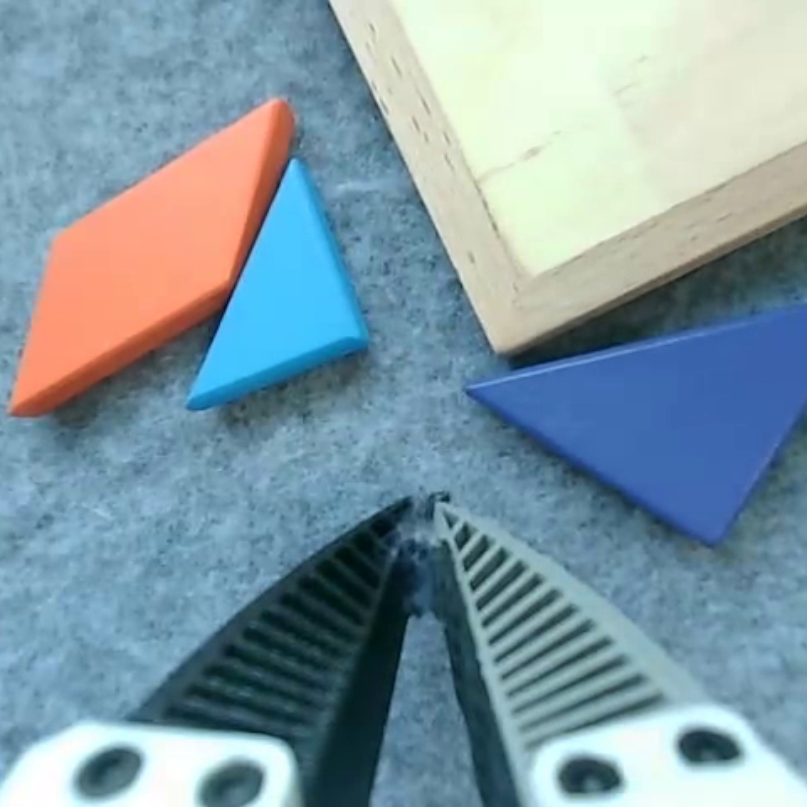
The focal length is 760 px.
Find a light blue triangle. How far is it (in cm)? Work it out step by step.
Location: (281, 295)
Endpoints: (238, 282), (369, 339)
Size in pixels = √((369 − 238)² + (339 − 282)²) = 143 px
True size ≈ 2.6 cm
Depth = focal length × true size ÷ size in pixels = 760 × 2.6 ÷ 143 = 13.8 cm
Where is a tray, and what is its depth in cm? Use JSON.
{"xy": [631, 137], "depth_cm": 12.9}
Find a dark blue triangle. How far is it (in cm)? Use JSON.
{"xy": [681, 412], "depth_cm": 11.9}
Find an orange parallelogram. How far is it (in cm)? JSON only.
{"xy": [152, 253], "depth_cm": 13.6}
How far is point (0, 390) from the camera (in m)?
0.149
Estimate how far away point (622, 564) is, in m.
0.129
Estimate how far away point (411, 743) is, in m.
0.132
